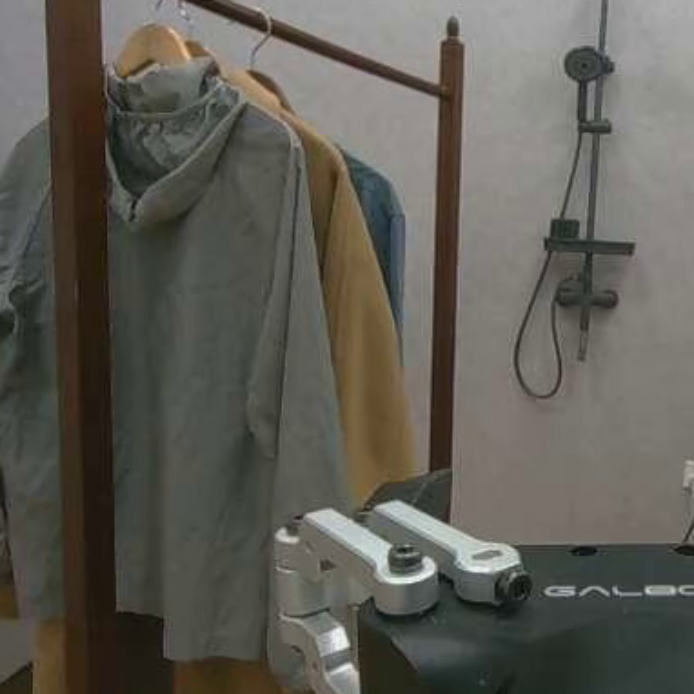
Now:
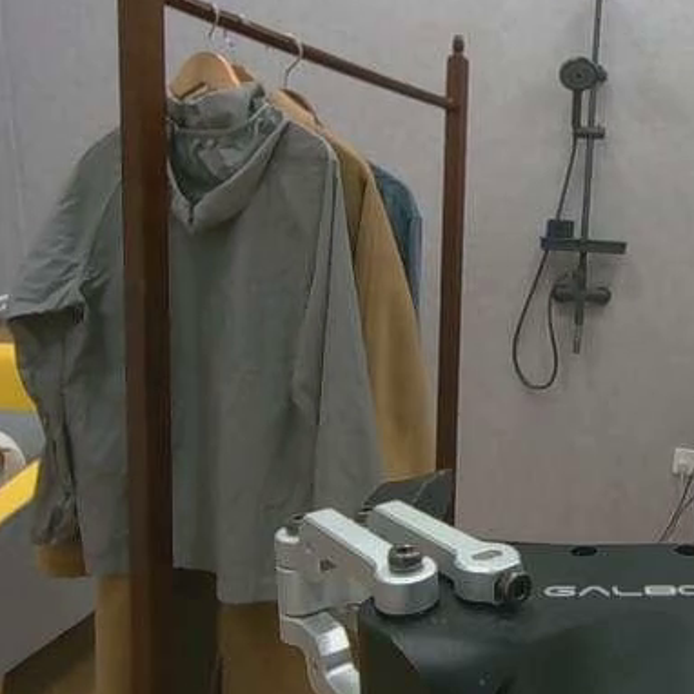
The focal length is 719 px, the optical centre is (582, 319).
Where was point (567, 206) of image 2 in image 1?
[572, 204]
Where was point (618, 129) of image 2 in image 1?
[626, 124]
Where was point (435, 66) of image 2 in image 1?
[431, 55]
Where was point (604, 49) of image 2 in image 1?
[611, 38]
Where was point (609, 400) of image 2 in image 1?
[616, 410]
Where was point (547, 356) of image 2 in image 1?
[551, 364]
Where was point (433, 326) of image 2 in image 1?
[430, 331]
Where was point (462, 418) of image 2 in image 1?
[461, 429]
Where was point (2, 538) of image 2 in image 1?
out of view
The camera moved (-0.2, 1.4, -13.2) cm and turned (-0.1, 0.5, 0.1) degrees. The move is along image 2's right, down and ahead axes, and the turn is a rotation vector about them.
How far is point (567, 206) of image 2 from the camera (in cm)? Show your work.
Match in image 1: (572, 204)
Lens distortion: small
With the camera's turn undone = (572, 204) rotated by (0.1, -0.5, -0.1) degrees = (566, 203)
Shift in y = 203 − 206 = -3 px, too small to triangulate
Estimated depth ≈ 238.4 cm
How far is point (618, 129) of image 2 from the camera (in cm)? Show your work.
Match in image 1: (626, 124)
Lens distortion: small
With the camera's turn undone = (626, 124) rotated by (0.1, -0.5, -0.1) degrees = (619, 123)
Shift in y = 123 − 129 = -6 px, too small to triangulate
Estimated depth ≈ 235.5 cm
